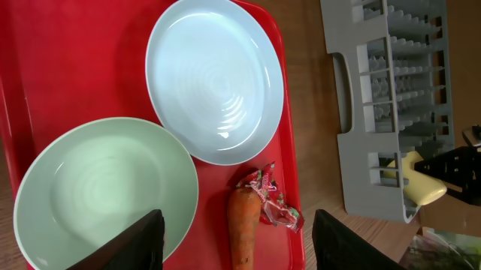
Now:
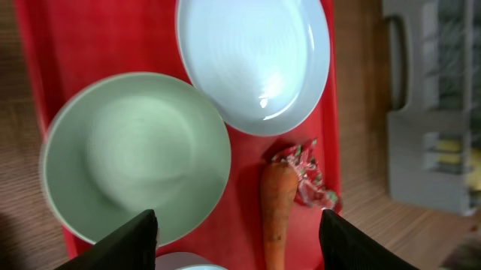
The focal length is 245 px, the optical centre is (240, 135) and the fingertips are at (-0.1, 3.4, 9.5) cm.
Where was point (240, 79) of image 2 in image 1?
[204, 114]
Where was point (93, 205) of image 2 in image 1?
[62, 244]
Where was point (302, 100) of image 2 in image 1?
[262, 130]
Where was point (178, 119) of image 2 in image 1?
[147, 155]
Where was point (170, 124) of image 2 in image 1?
[139, 160]
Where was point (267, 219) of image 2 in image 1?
[235, 243]
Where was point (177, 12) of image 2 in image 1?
[146, 56]
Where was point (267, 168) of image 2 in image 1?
[233, 194]
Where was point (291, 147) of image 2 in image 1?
[253, 172]
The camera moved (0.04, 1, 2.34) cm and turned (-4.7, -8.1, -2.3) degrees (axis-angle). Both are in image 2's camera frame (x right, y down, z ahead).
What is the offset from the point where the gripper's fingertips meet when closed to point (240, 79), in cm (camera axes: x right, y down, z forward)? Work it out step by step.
In image 1: (204, 114)
Lens distortion: small
Without the rotation = (204, 114) rotated by (4.7, 8.1, 2.3) degrees = (240, 93)
Parallax in y = 93 - 79 = 14 px
Pixels from centre = 93 - 135 = -42 px
Depth = (focal length * move down - pixels from centre * move ahead) / parallax = (245 * 1 - (-42) * 2.34) / 14 = (245 - (-98.28)) / 14 = 343.28 / 14 = 24.5 cm
Right of the camera = (x - centre x) * depth / focal length = (240 - 240) * 24.5 / 245 = 0.0 cm
Down from the camera = (y - centre y) * depth / focal length = (79 - 135) * 24.5 / 245 = -5.6 cm
From the fingertips = (right, down, depth) - fingertips = (0.0, -5.6, 24.5) - (-0.1, 3.4, 9.5) = (0.1, -9.0, 15.0) cm
Between the fingers? no
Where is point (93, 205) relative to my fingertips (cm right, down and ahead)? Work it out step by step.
In image 1: (62, 244)
Lens distortion: small
Without the rotation = (62, 244) rotated by (4.7, 8.1, 2.3) degrees = (111, 207)
Parallax in x = 111 - 93 = 18 px
Pixels from centre = 111 - 240 = -129 px
Depth = (focal length * move right - pixels from centre * move ahead) / parallax = (245 * 0.04 - (-129) * 2.34) / 18 = (9.8 - (-301.86)) / 18 = 311.66 / 18 = 17.3 cm
Right of the camera = (x - centre x) * depth / focal length = (93 - 240) * 17.3 / 245 = -10.4 cm
Down from the camera = (y - centre y) * depth / focal length = (205 - 135) * 17.3 / 245 = 4.9 cm
From the fingertips = (right, down, depth) - fingertips = (-10.4, 4.9, 17.3) - (-0.1, 3.4, 9.5) = (-10.3, 1.5, 7.8) cm
Between the fingers? no
